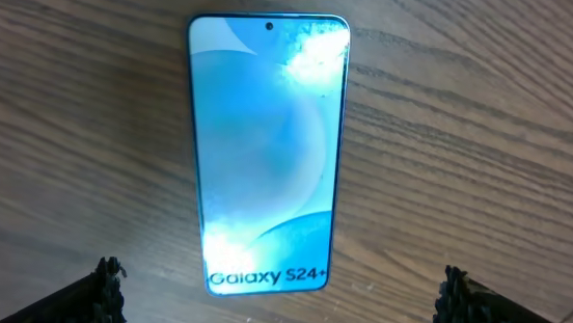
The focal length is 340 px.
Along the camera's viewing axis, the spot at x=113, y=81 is 161 mm out.
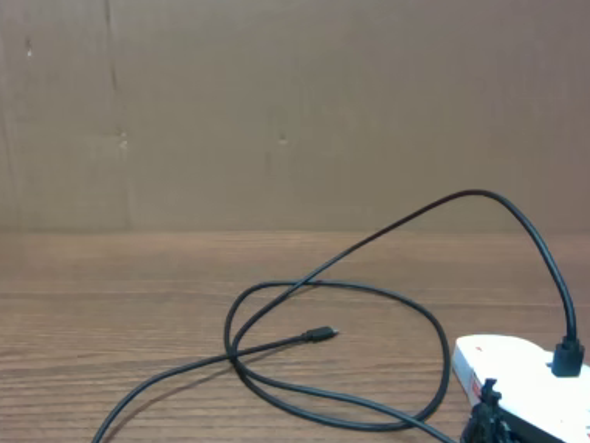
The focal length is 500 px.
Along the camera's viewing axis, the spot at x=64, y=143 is 589 mm out.
